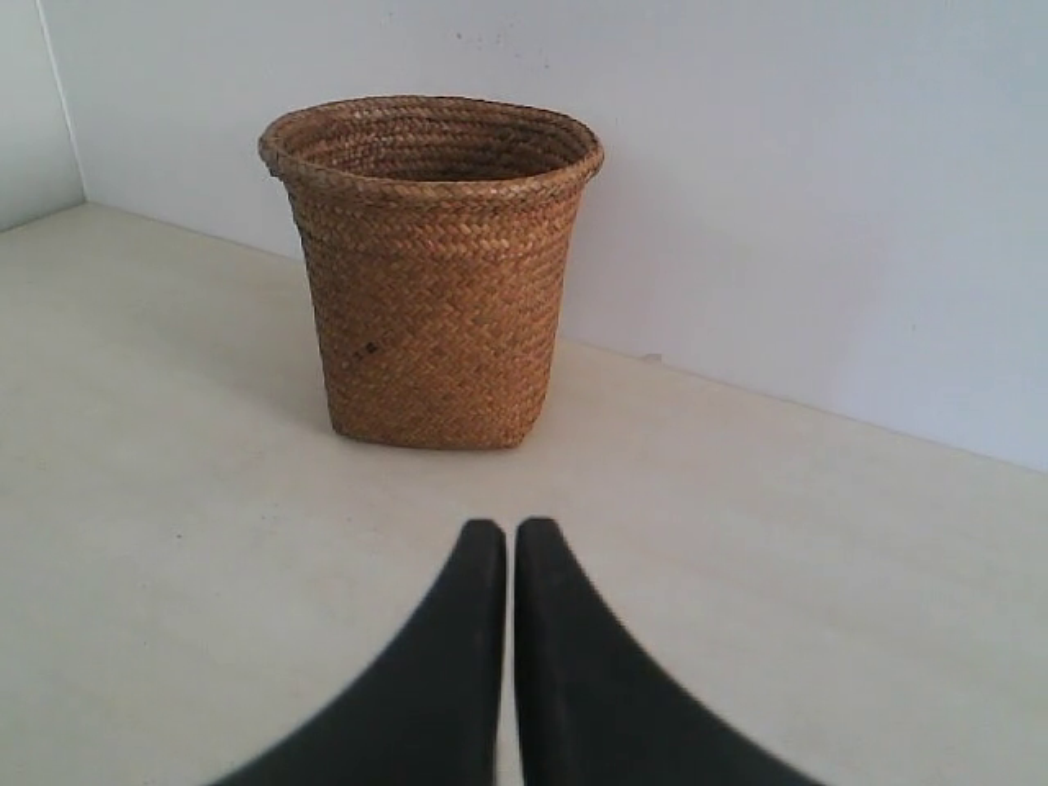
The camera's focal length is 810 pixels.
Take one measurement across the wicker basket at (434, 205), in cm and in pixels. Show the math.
True size ≈ 31.0 cm
Edge pixels: (430, 97), (430, 447)
Size in the image = 447 - 97 = 350 px
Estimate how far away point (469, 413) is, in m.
0.637
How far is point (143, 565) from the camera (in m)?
0.549
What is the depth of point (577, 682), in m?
0.075
